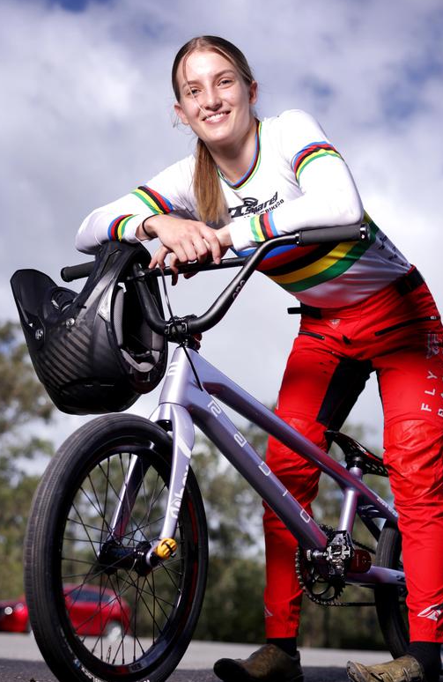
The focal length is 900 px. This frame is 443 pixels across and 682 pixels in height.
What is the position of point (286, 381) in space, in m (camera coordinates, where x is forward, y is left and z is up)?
(3.22, -0.23, -0.15)

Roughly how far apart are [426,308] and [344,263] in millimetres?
347

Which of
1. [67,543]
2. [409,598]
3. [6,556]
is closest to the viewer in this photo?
[67,543]

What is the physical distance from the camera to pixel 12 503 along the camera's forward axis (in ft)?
94.0

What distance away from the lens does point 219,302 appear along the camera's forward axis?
2.41 meters

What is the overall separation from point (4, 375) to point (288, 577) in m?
27.2

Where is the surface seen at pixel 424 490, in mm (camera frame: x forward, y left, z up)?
(2784, -626, -461)

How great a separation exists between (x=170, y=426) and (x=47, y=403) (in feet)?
93.0

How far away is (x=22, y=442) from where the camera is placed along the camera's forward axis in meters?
29.2

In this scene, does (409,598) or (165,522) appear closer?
(165,522)

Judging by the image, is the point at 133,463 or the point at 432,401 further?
the point at 432,401

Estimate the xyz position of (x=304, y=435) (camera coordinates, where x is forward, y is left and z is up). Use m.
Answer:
(3.10, -0.28, -0.33)

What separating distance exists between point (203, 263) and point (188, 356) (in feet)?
0.86

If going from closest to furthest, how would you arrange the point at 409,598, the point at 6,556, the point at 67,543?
the point at 67,543 → the point at 409,598 → the point at 6,556

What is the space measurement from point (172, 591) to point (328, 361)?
3.28 ft

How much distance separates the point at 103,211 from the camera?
9.06 ft

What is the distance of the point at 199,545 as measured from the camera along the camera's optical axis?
2.48 metres

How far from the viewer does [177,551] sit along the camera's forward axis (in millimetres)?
2387

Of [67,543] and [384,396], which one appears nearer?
[67,543]

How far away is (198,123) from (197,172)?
157 millimetres

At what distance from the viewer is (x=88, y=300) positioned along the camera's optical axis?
90.1 inches

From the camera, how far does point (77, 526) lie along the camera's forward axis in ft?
8.02

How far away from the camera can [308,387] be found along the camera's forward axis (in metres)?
3.16
